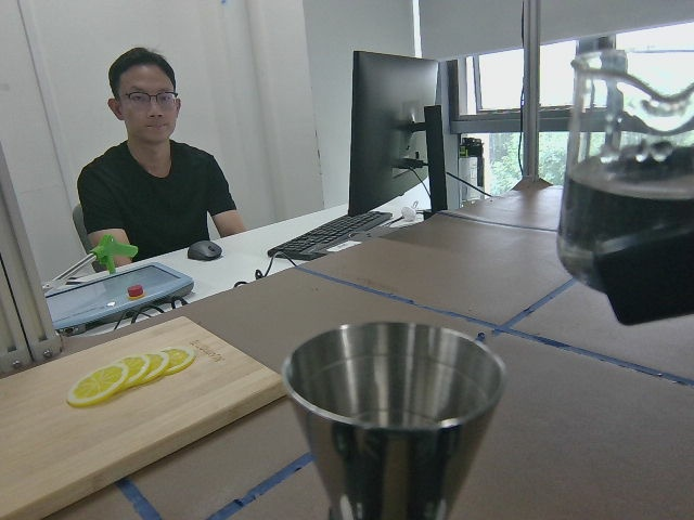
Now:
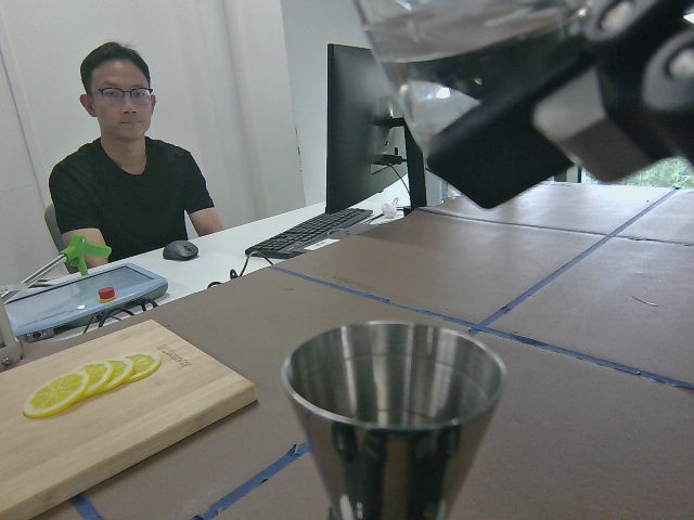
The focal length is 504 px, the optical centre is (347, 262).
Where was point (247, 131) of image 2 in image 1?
[268, 134]
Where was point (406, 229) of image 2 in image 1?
[426, 232]
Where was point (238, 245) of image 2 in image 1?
[261, 246]
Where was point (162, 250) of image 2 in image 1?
[186, 250]
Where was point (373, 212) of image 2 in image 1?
[393, 216]
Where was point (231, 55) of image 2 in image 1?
[253, 60]
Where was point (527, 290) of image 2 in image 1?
[549, 293]
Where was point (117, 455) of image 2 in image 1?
[159, 442]
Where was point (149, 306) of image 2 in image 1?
[178, 303]
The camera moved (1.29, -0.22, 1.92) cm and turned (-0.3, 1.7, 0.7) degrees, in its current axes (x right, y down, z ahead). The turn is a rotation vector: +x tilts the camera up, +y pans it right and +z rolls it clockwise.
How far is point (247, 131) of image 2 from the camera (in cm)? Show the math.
In image 1: (268, 134)
Lens distortion: small
Corrected for the turn = (268, 134) rotated by (0.3, -1.7, -0.7) degrees = (251, 132)
Disparity in x = 251 − 247 = 4 px, too small to triangulate
Estimated depth ≈ 258.6 cm
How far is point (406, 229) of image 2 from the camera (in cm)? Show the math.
In image 1: (426, 232)
Lens distortion: small
Corrected for the turn = (426, 232) rotated by (0.3, -1.7, -0.7) degrees = (410, 229)
Disparity in x = 410 − 406 = 4 px, too small to triangulate
Estimated depth ≈ 98.7 cm
